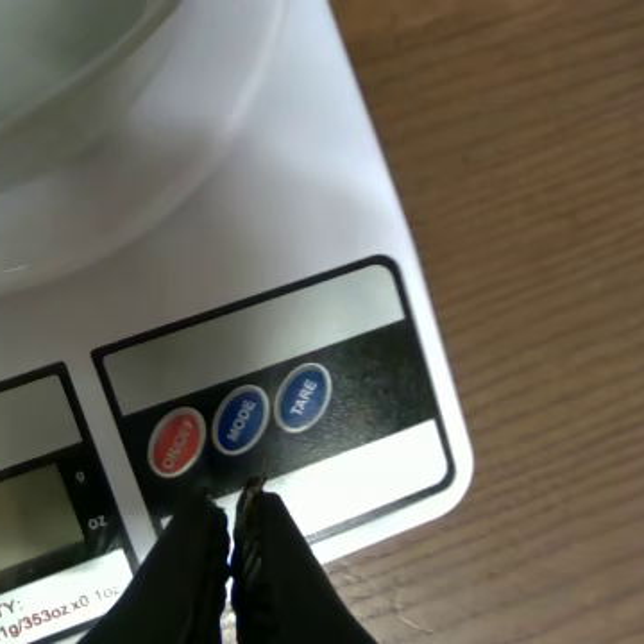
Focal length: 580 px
* **3D distance between the red button at (x=179, y=435) and the TARE button at (x=306, y=387) (inches):** 1
* **the TARE button at (x=306, y=387) camera depth (inches):** 5
